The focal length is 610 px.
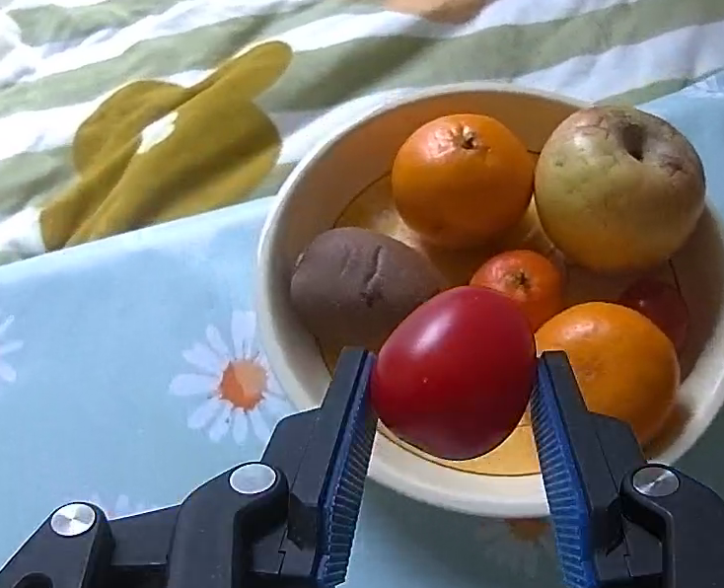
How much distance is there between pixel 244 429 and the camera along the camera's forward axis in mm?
241

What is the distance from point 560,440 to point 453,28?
614 mm

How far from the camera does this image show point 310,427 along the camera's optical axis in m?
0.10

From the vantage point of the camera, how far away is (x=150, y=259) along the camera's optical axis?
0.929 feet

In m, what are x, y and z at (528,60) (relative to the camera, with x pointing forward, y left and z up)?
(0.597, -0.174, 0.248)

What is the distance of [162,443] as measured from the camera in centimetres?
23.9

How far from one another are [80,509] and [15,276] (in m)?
0.25

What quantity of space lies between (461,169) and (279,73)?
0.39 meters

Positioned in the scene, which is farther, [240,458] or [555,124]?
[555,124]

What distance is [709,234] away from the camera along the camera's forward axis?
230 millimetres

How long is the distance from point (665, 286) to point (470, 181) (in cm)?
9.0

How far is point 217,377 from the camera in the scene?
252 millimetres

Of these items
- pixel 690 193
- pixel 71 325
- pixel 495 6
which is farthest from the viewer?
pixel 495 6

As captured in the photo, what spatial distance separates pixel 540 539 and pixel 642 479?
0.493 ft

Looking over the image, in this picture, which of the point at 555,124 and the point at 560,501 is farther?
the point at 555,124

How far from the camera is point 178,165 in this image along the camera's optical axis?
20.67 inches

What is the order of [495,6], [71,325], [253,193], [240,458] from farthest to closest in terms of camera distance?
[495,6], [253,193], [71,325], [240,458]

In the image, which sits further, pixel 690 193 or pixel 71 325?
pixel 71 325

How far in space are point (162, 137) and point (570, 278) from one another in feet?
1.40

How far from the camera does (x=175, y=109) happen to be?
571 millimetres

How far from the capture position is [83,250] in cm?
29.0

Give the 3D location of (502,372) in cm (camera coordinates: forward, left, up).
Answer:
(10.7, -2.5, -1.4)

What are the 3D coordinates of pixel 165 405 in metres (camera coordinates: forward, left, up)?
(0.247, 0.084, -0.049)
